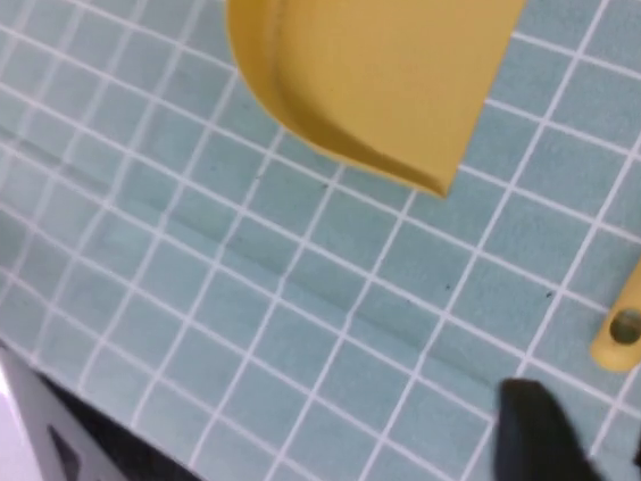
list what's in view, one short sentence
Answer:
There's a yellow dustpan-like scoop, a yellow handle-like piece with a round hole, blue-grey tiles, a white object at lower left and a blurry black part at the bottom right.
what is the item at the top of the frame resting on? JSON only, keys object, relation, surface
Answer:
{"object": "yellow dustpan", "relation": "on", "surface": "blue-grey tiles"}
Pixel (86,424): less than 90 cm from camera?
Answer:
Yes.
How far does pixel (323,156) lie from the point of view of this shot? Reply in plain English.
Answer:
From the viewpoint of this photo, pixel (323,156) is 41.8 cm away.
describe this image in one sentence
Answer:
A yellow dustpan-like scoop lies on a blue-grey tiled surface with pale grout lines, with a yellow handle-like piece at the right edge and blurry dark and white parts near the bottom.
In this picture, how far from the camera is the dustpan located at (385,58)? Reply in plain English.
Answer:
The dustpan located at (385,58) lies at roughly 41.4 cm from the camera.
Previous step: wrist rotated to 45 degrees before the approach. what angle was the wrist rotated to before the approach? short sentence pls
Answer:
The wrist was rotated to 45 degrees.
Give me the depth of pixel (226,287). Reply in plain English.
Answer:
In this image, the depth of pixel (226,287) is roughly 43.0 cm.
